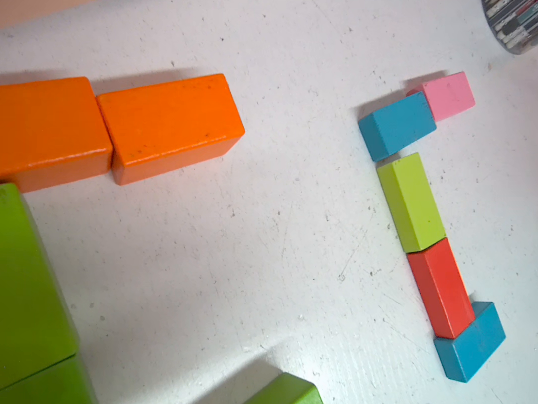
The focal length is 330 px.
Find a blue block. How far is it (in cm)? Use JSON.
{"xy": [398, 125], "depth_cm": 22.6}
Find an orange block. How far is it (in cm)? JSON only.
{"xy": [27, 135], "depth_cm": 11.6}
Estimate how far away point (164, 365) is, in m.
0.15
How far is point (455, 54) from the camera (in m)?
0.29
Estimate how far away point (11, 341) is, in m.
0.11
